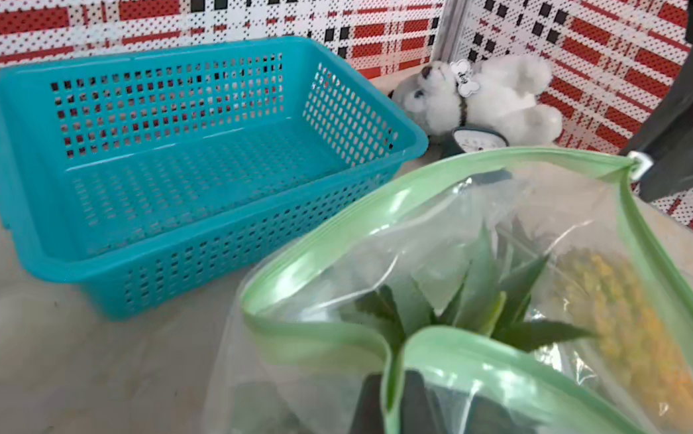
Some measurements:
Is the surface at <273, 22> at a shallower depth than the surface at <162, 74>?
Nope

How far away does the surface at <72, 397> sit from the point where this was shot? Roughly is fine.
361 millimeters

how much further is the surface at <98, 162> than the surface at <665, 176> from the cam
Roughly is fine.
336 millimeters

